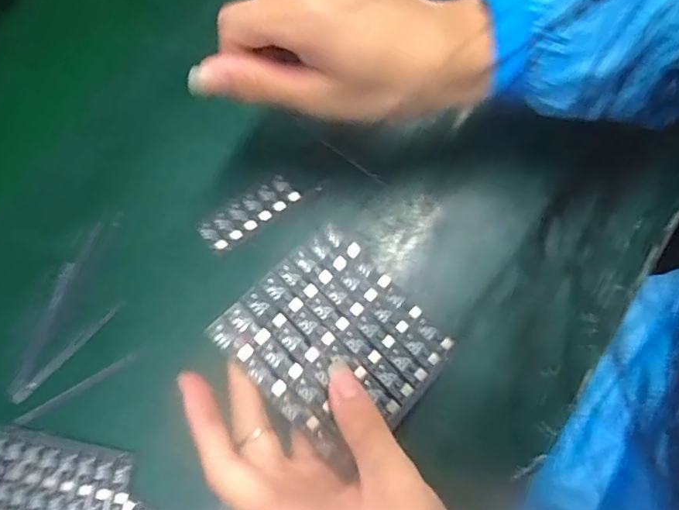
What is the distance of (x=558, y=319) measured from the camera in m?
0.357

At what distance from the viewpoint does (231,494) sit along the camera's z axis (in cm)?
24.0

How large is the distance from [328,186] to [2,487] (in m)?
0.288

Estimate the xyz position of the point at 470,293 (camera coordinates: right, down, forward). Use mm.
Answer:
(89, 26, 365)

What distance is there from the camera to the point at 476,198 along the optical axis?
0.372 m

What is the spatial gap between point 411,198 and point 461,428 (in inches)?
6.14

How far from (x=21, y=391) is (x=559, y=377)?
35.4 cm

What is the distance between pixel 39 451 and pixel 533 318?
334 mm

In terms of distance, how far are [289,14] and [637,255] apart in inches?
10.76

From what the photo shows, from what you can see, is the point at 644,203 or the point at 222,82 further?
the point at 644,203

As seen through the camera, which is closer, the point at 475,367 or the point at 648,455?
the point at 475,367

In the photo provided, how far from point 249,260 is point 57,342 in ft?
0.457

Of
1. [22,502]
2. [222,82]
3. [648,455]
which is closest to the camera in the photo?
[222,82]

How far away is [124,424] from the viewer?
1.152 feet

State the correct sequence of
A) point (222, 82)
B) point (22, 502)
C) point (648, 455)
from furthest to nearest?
point (648, 455)
point (22, 502)
point (222, 82)

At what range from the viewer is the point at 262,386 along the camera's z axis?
276 mm

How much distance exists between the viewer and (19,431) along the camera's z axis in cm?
34.9

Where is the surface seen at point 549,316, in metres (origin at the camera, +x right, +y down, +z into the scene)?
(0.140, 0.041, 0.358)

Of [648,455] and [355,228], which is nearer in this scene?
[355,228]

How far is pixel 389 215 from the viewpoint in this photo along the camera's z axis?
0.374m

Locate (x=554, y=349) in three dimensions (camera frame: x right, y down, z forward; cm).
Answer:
(14.2, 6.3, 35.5)

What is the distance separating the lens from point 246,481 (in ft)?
0.801

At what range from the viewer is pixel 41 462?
0.345 meters
